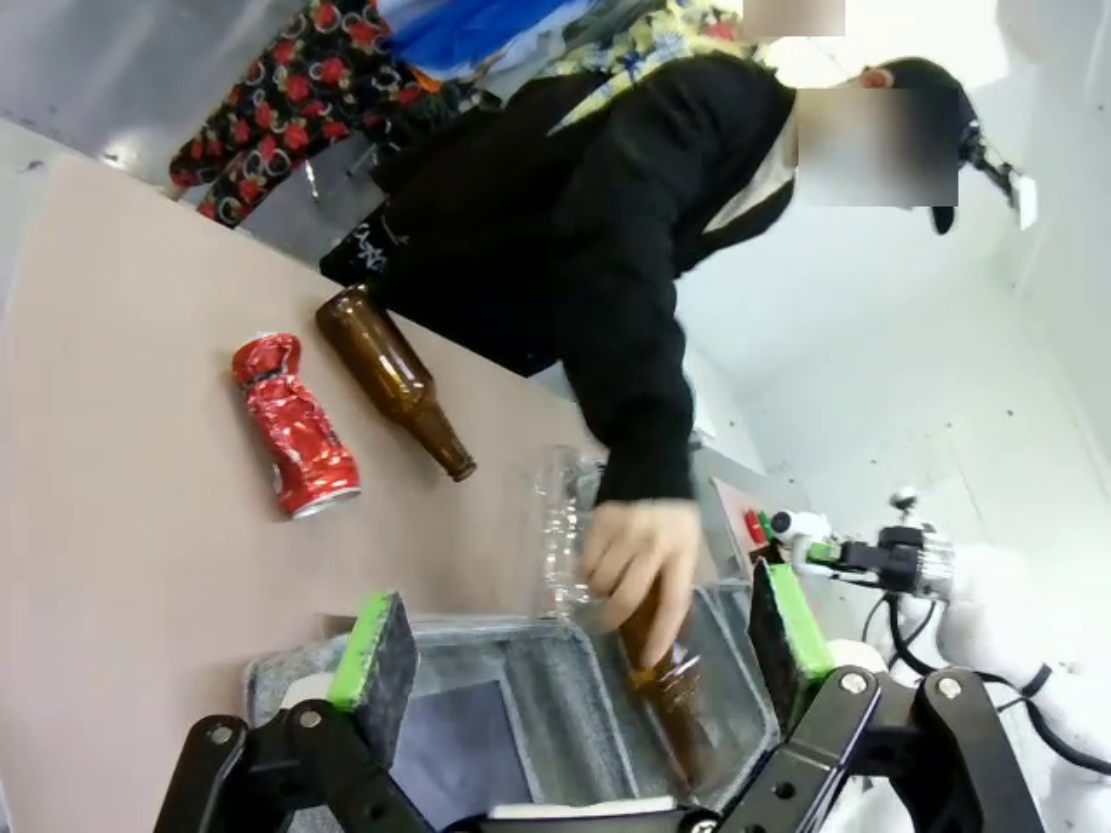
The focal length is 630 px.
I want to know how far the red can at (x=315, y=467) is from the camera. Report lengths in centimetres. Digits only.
38.9
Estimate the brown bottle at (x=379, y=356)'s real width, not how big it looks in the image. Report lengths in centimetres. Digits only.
5.3
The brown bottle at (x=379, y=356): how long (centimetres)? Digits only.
19.4
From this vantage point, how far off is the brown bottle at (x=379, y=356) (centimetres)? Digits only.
50.6
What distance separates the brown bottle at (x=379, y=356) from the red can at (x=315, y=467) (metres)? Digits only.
0.145
